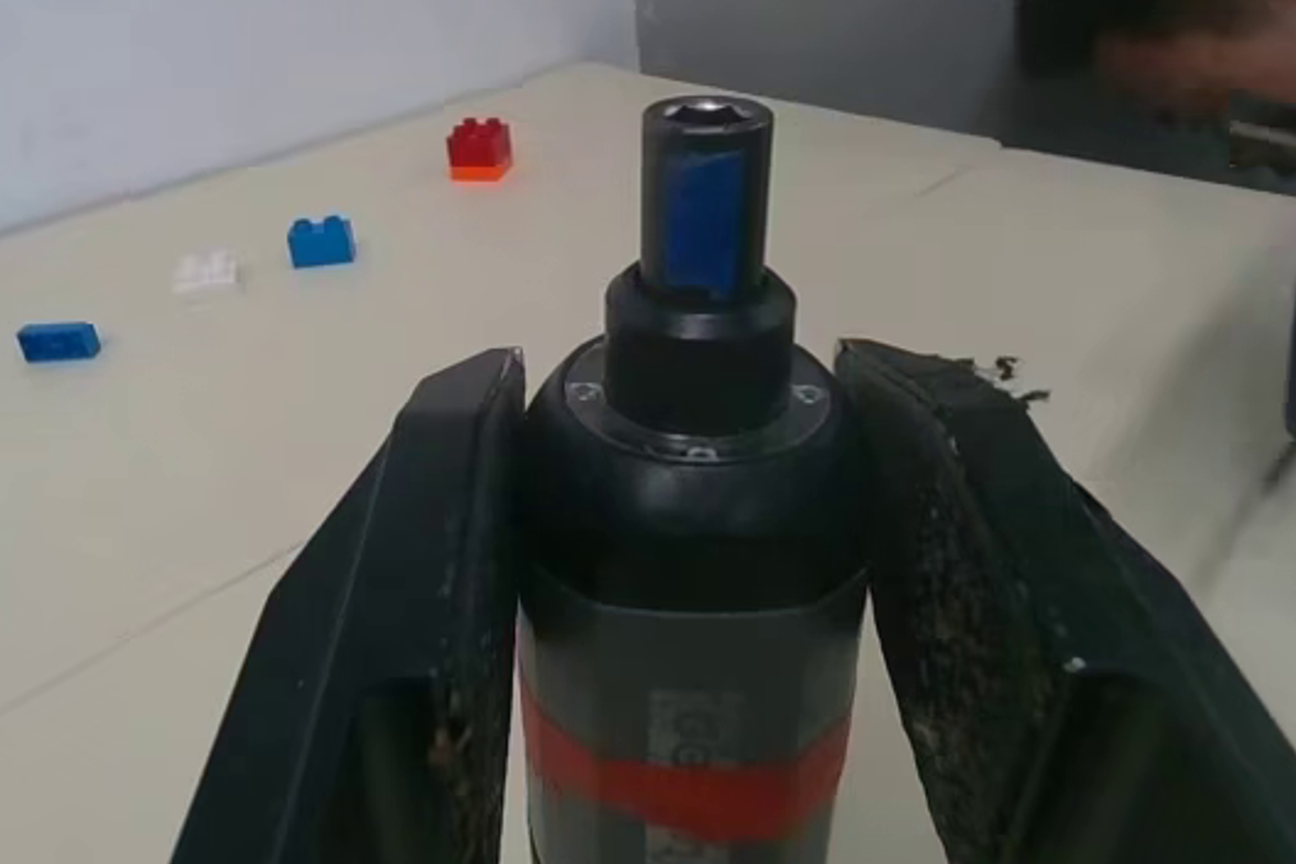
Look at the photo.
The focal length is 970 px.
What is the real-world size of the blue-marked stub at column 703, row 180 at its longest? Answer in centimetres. 1.1 cm.
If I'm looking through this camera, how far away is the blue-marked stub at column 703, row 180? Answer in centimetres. 7.4 cm.
